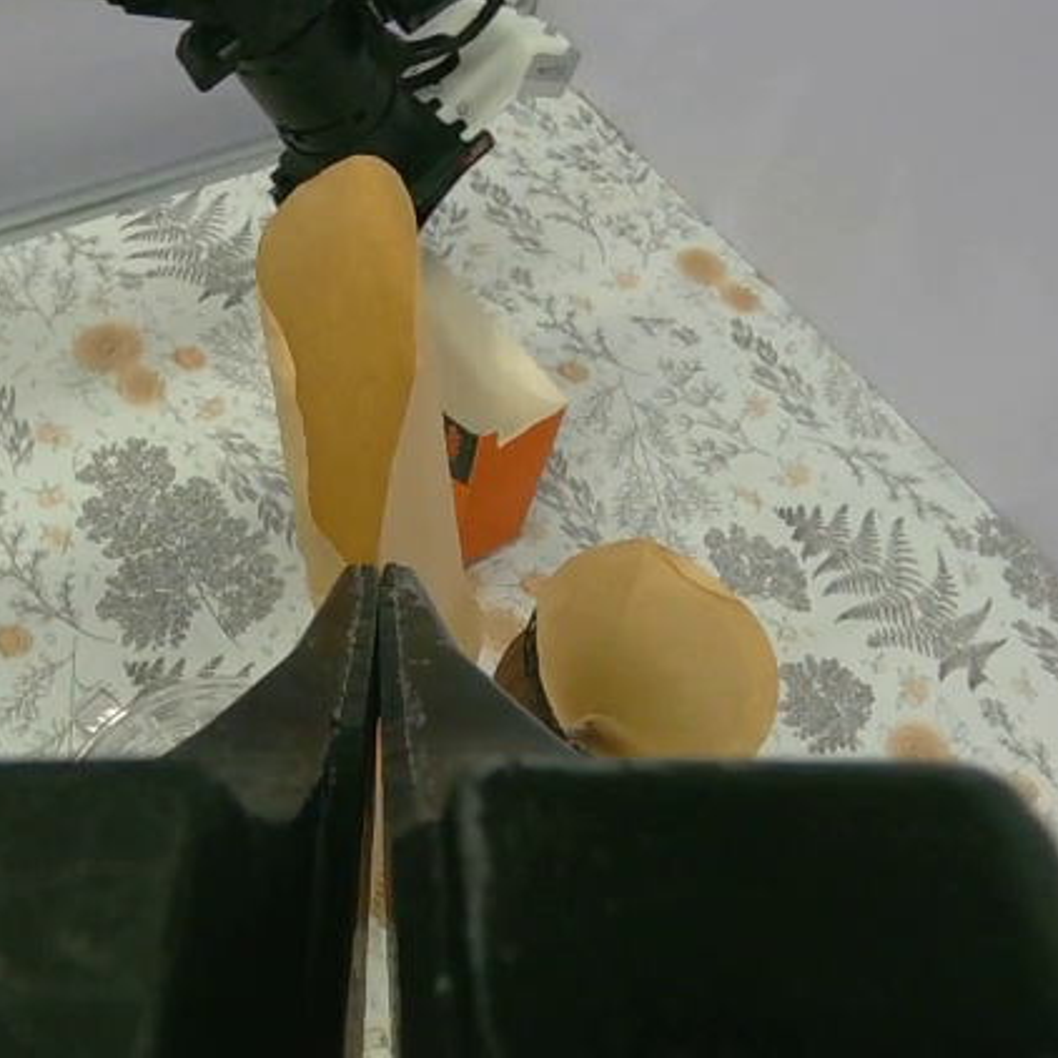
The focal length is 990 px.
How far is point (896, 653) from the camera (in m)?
0.597
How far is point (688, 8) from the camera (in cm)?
73.0
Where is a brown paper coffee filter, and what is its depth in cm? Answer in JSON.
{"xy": [658, 668], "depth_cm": 41.5}
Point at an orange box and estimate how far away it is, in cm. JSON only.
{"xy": [502, 399], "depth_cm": 50.3}
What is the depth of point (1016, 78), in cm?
54.8
